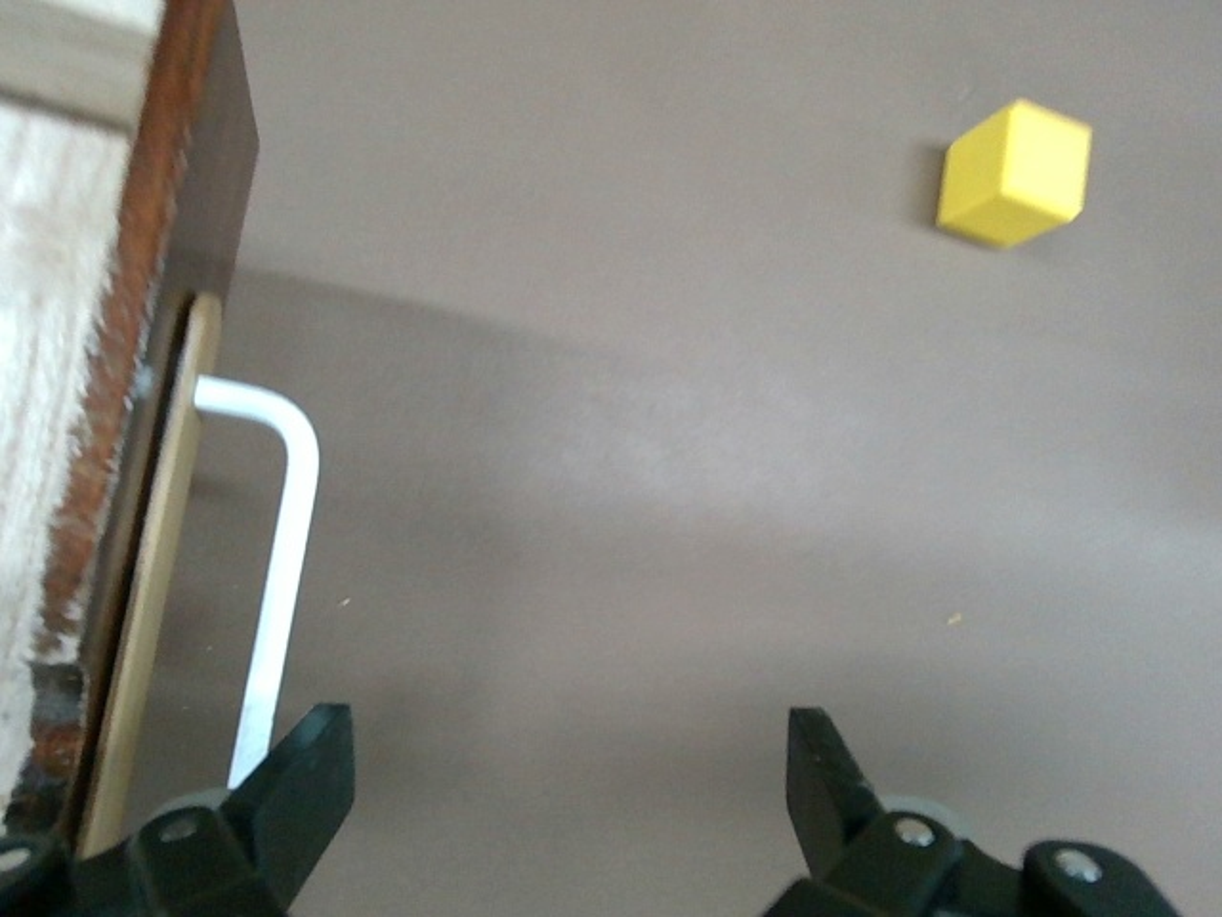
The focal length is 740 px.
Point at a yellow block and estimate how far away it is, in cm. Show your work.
Position in the image: (1016, 170)
Endpoints: (1005, 248), (1024, 100)
Apparent span = sqrt((1024 - 1005)**2 + (248 - 100)**2) = 149 px
Actual span ~ 7.7 cm
Depth = focal length * actual span / apparent span = 740 * 7.7 / 149 = 38.2 cm
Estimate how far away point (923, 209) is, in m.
0.42
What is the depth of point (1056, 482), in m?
0.43
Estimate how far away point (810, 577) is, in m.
0.38
